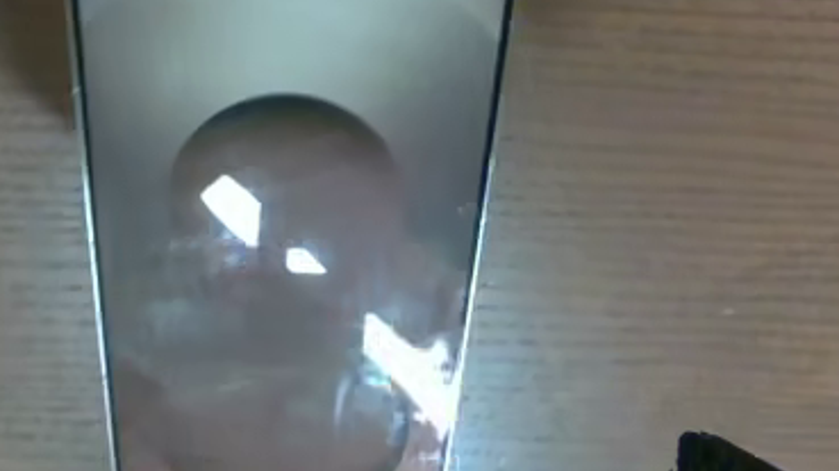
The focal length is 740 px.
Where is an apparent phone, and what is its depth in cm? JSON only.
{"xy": [289, 48], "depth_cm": 13.2}
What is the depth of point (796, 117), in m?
0.154
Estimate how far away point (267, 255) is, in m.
0.149
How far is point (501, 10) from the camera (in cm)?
13.1
